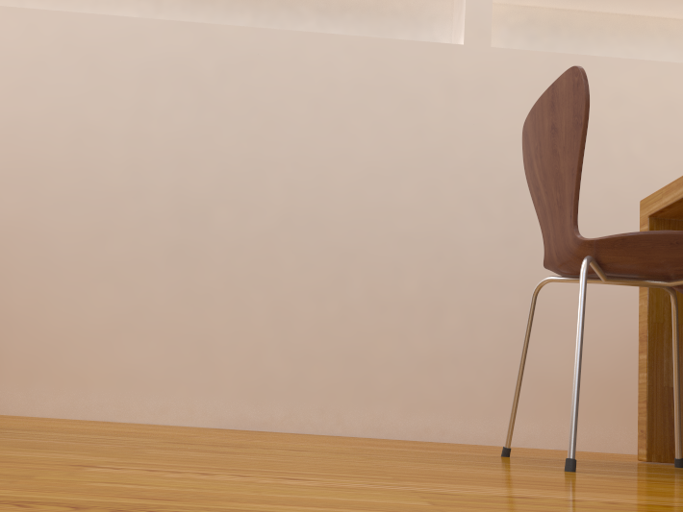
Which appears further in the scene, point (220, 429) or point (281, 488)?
point (220, 429)

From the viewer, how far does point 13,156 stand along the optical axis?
2.50m

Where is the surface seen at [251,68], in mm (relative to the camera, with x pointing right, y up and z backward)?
(-272, 566, -2591)

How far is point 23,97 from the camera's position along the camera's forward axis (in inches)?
99.8

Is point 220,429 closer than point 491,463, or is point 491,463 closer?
point 491,463

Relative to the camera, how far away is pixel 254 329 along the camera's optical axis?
8.05 ft

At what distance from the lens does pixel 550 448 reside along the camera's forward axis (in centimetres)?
244

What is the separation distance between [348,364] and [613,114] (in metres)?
1.12

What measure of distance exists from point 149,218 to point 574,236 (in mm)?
1385

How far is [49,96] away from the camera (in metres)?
2.54

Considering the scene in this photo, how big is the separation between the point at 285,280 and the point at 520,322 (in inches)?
27.6

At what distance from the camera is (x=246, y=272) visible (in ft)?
8.14

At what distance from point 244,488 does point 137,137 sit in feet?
6.43

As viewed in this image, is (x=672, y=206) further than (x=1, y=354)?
No

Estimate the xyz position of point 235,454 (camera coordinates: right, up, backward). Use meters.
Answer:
(-0.15, -0.28, -1.20)

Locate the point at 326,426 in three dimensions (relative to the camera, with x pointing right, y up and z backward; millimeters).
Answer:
(-43, -487, -2416)

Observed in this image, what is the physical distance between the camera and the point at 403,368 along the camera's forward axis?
96.7 inches

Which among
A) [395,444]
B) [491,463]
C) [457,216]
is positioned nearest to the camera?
[491,463]

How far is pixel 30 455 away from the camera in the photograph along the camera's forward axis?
94 cm

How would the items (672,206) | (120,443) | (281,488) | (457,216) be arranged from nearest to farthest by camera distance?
1. (281,488)
2. (120,443)
3. (672,206)
4. (457,216)

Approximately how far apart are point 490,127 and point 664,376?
996 millimetres

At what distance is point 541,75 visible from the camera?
2.64 meters

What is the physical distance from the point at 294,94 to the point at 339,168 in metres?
0.26
